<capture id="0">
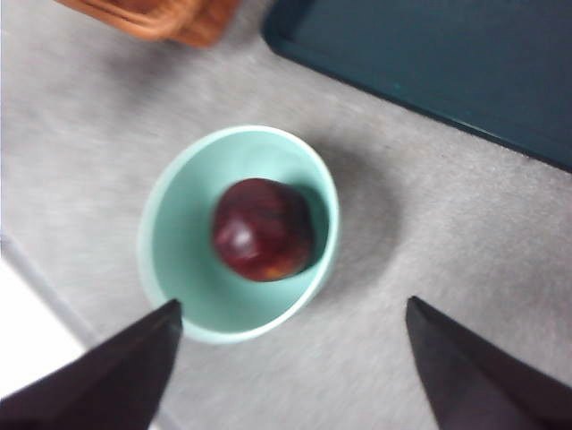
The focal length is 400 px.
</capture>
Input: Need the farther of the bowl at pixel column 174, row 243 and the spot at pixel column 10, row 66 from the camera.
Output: the spot at pixel column 10, row 66
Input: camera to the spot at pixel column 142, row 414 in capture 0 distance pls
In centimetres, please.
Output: 9.8 cm
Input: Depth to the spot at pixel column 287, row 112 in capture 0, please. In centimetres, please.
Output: 29.5 cm
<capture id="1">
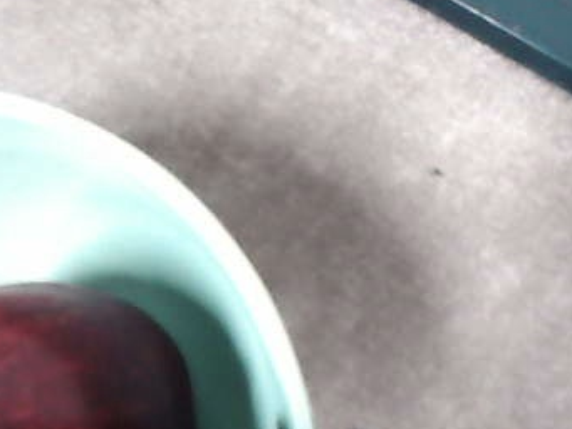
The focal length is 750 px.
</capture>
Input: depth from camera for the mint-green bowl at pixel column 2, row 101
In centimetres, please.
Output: 11.0 cm
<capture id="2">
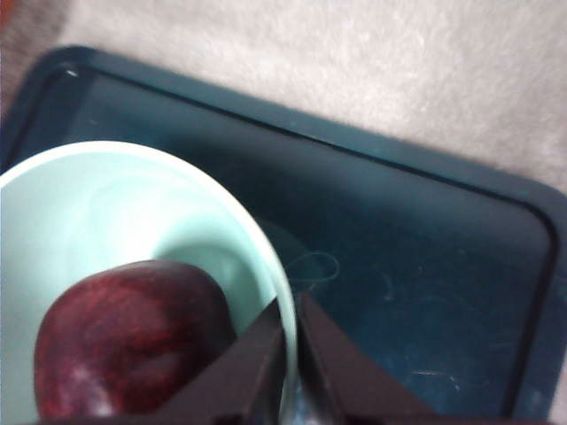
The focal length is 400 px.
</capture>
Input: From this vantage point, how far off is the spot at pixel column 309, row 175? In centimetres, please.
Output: 17.7 cm
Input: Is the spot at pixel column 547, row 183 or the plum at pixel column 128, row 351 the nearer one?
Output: the plum at pixel column 128, row 351
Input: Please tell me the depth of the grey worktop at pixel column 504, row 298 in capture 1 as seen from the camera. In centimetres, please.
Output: 15.0 cm
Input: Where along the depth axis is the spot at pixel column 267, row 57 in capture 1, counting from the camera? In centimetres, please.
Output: 16.7 cm
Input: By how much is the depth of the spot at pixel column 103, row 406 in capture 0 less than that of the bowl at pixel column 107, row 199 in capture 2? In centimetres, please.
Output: 6.6 cm
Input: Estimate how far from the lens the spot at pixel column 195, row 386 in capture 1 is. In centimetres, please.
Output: 14.4 cm
